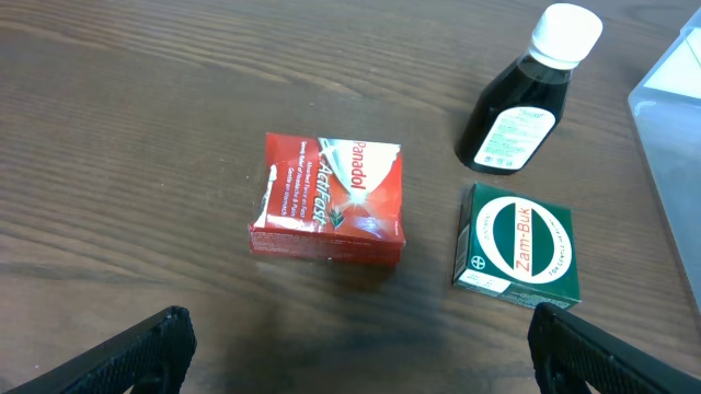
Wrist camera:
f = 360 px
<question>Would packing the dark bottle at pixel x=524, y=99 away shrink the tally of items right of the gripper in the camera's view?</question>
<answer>yes</answer>
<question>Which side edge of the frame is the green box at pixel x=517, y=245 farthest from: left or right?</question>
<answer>left</answer>
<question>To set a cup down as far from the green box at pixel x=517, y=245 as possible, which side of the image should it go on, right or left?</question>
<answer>left</answer>
